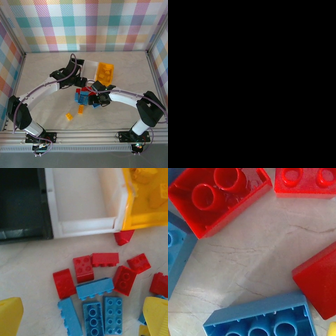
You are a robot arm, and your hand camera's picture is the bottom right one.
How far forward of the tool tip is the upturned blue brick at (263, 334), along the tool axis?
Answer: About 1.0 cm.
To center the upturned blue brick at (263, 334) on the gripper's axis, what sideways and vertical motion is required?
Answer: Shift it 0.9 cm to the right and 1.3 cm down.
